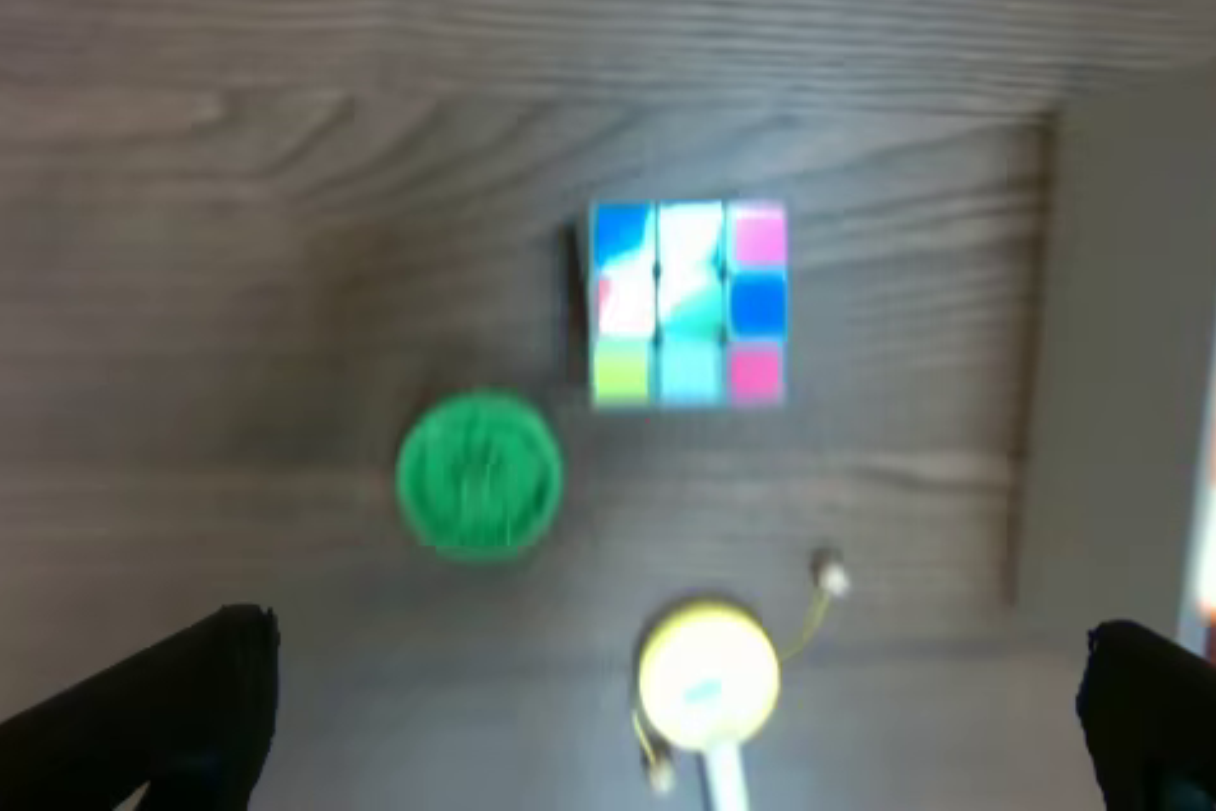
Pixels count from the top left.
**Seen from the camera, does reaching the green round toy from its right put the hand between the colour cube near (689, 258) and the green round toy?**
Yes.

**If the image were rotated 180 degrees, which side of the colour cube near (689, 258) would the green round toy be on, right or left?**
Right.

